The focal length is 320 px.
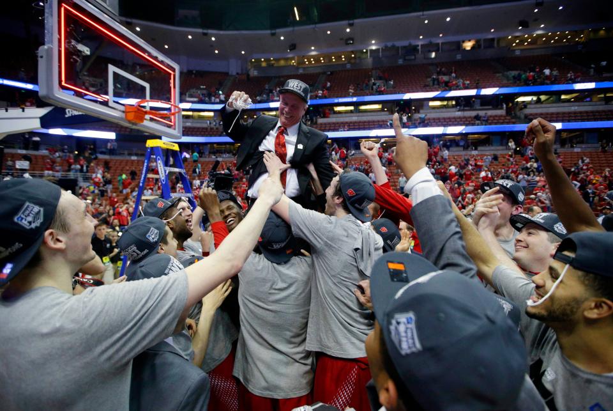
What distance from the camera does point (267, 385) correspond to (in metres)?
2.22

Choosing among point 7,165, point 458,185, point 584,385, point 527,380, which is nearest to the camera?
point 527,380

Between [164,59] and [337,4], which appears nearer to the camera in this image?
[164,59]

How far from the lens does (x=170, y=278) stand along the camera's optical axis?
1.13 metres

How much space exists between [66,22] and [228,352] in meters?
3.91

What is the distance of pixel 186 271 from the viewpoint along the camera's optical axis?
118 centimetres

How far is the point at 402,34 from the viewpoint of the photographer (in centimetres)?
2919

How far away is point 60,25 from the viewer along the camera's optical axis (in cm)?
347

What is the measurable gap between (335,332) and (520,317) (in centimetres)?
114

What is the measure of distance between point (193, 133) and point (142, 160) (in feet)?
18.1

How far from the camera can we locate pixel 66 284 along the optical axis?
1245mm

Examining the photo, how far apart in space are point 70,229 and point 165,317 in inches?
21.4

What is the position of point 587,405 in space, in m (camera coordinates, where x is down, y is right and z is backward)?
(0.74, 1.05, -1.20)

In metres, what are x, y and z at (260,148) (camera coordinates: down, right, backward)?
(-0.50, -0.40, -2.82)

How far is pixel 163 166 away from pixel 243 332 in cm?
482

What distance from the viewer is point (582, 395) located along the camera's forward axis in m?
1.23

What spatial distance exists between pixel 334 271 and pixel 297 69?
3553cm

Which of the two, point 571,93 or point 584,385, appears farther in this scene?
point 571,93

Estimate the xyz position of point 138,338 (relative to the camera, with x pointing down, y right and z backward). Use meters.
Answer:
(0.44, -0.55, -1.06)

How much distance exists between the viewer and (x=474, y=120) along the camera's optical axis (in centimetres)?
2723

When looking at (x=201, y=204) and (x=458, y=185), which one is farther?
(x=458, y=185)

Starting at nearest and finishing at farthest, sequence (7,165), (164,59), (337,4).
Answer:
(164,59) → (7,165) → (337,4)

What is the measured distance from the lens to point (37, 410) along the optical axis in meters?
1.03
